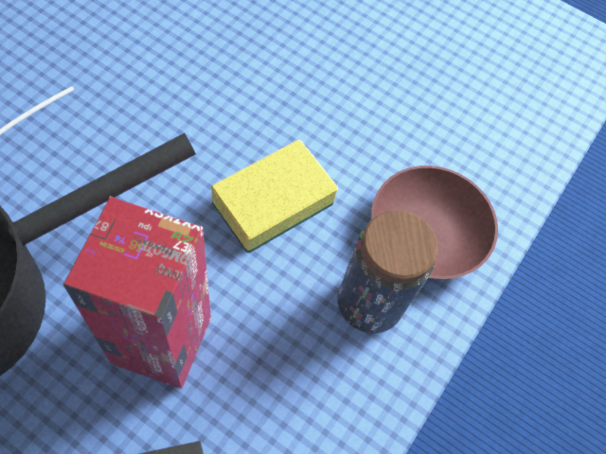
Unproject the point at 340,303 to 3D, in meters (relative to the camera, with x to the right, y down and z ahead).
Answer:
(0.036, 0.073, 0.648)

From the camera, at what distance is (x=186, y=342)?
0.556m

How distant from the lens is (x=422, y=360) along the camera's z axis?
2.125 ft

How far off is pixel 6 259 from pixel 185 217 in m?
0.179

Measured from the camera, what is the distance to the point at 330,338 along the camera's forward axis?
650mm

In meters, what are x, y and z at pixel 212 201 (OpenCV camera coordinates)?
(-0.094, -0.026, 0.699)

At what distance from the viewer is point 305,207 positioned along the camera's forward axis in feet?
2.209

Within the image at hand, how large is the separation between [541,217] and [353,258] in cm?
26.9

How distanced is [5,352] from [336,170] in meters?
0.376

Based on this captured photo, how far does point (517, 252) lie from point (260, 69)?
354 mm

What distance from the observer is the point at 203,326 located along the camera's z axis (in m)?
0.615

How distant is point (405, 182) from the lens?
711mm

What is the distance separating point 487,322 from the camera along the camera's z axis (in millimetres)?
1405

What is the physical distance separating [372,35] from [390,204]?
24.4cm

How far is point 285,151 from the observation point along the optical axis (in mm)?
699

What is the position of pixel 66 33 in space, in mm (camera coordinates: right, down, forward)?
(-279, -229, 789)

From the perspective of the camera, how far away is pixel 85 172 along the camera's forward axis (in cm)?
70.7
